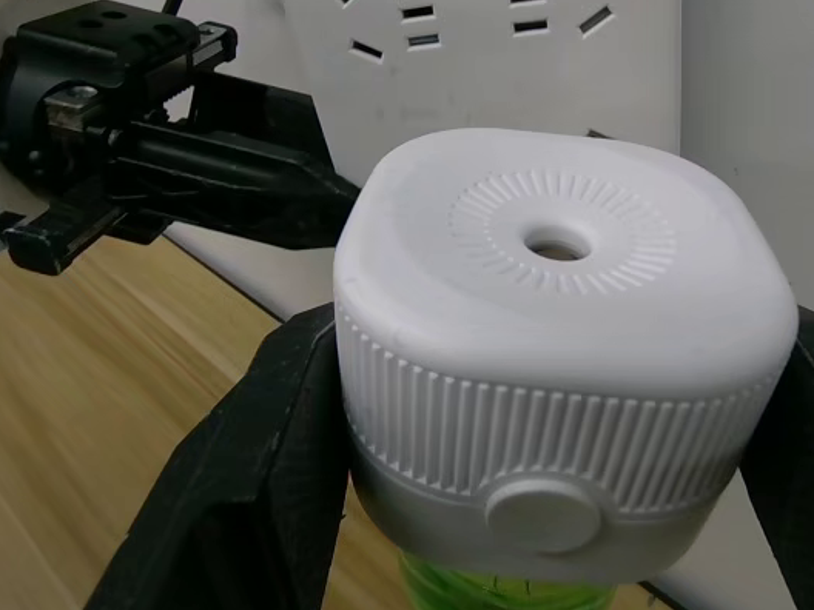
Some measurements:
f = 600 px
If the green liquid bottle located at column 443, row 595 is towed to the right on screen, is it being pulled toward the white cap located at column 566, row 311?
yes

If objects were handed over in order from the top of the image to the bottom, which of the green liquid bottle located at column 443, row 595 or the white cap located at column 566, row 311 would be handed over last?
the green liquid bottle

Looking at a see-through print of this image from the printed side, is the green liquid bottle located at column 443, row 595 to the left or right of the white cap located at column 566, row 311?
left

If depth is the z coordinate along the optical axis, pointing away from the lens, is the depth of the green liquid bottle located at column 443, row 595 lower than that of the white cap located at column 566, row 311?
no

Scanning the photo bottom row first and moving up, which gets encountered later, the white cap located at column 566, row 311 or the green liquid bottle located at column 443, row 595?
the white cap

